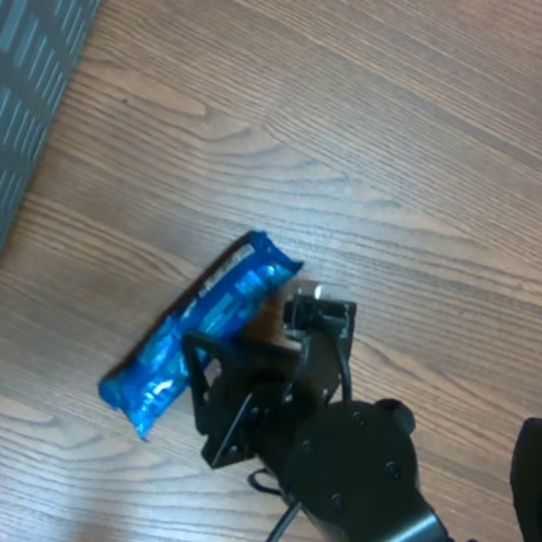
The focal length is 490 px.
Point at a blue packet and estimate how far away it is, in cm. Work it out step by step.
Position in the image: (140, 390)
Opposite edges: (122, 410), (273, 246)
Span in the image = sqrt((273 - 122)^2 + (410 - 246)^2) = 223 px
True span: about 17.8 cm
Depth = focal length * true span / span in the image = 490 * 17.8 / 223 = 39.1 cm
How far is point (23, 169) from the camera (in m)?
0.324
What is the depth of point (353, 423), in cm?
22.8
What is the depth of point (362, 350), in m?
0.435
